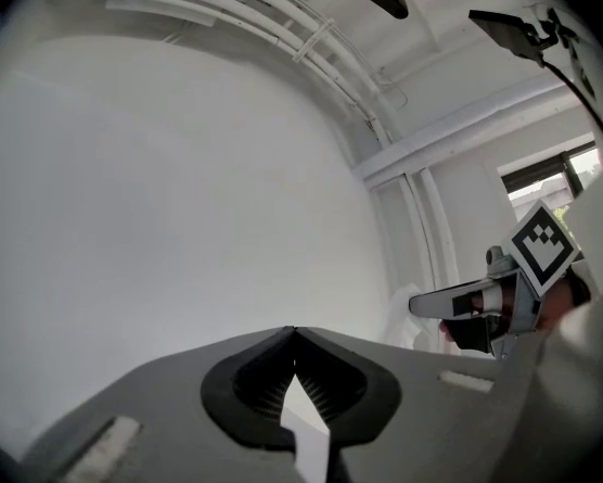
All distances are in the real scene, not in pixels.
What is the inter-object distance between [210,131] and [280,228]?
1.608 ft

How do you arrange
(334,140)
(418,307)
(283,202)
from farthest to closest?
(334,140), (283,202), (418,307)

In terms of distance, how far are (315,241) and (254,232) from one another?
303 millimetres

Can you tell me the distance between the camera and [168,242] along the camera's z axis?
0.365 metres

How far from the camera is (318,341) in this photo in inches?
3.27

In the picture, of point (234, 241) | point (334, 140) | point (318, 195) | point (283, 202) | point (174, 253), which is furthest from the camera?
point (334, 140)

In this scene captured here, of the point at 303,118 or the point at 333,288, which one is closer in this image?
the point at 333,288

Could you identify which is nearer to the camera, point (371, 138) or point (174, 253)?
point (174, 253)

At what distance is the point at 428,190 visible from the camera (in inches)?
44.24

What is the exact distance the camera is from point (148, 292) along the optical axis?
11.78 inches

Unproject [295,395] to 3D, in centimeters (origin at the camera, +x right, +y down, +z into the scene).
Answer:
(-1.2, 57.5, 47.1)

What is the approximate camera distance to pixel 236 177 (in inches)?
22.30

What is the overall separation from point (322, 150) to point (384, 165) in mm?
501

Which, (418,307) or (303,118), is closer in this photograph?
(418,307)

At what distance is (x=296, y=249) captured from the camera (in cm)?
66.8

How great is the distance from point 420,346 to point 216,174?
1899mm

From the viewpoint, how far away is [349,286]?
85.2cm

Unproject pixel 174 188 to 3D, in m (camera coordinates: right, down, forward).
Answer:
(-0.383, -0.167, 0.405)

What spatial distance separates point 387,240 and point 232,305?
1408 millimetres

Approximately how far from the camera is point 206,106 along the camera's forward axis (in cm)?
54.4

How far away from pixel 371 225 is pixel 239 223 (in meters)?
1.063

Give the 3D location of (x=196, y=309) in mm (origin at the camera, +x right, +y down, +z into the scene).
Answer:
(-280, 184, 369)

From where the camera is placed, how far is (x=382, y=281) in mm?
1153
